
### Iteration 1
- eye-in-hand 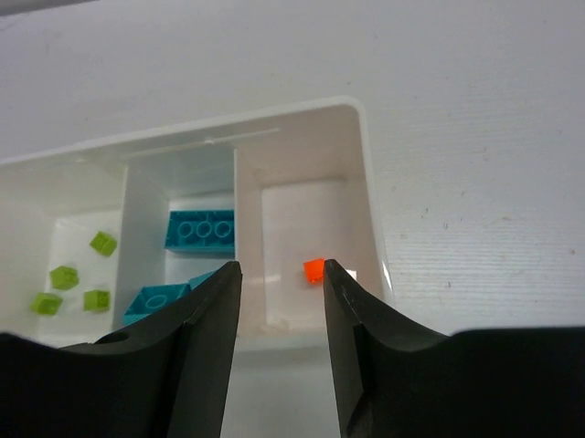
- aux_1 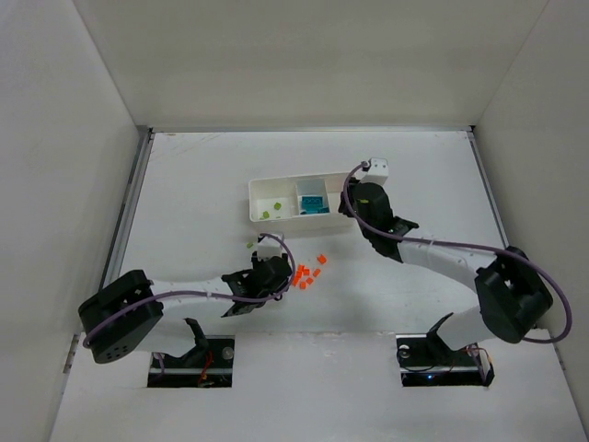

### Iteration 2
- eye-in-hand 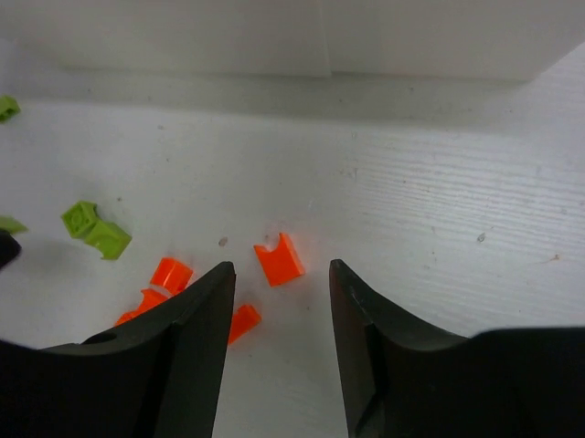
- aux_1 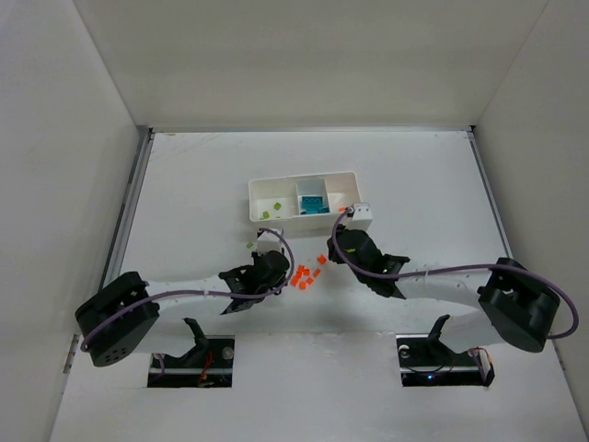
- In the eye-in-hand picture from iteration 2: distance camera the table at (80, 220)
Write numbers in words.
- One hundred ninety-nine millimetres.
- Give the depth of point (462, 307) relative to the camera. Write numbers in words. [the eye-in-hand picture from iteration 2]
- One hundred sixty-eight millimetres.
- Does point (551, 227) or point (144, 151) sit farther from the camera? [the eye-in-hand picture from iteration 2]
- Point (144, 151).
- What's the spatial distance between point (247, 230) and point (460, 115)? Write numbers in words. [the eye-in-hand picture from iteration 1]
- Two hundred two millimetres.
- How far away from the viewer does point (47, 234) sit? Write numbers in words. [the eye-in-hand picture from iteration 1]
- Three hundred thirty-five millimetres.
